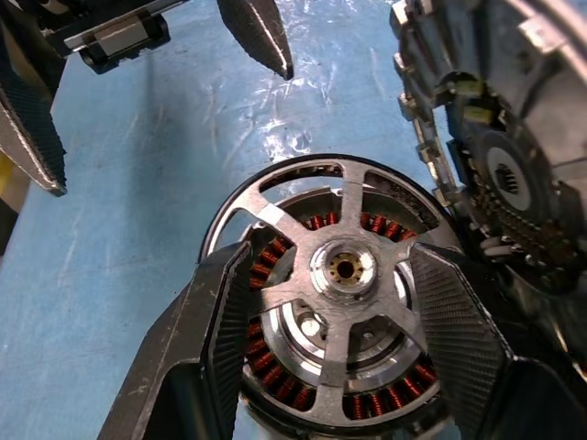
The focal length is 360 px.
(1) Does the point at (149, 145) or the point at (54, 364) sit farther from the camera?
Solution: When the point at (149, 145) and the point at (54, 364) are compared by camera distance, the farther is the point at (149, 145).
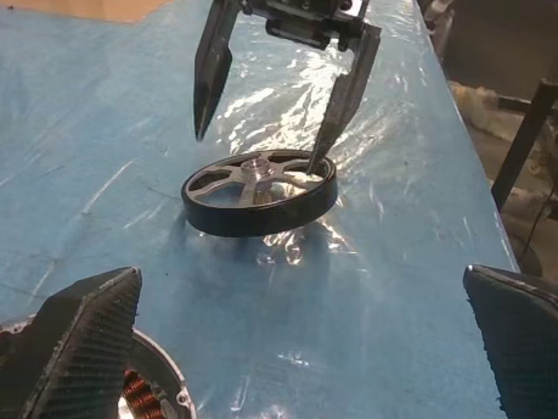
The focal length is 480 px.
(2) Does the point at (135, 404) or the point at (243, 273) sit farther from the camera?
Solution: When the point at (135, 404) and the point at (243, 273) are compared by camera distance, the farther is the point at (243, 273).
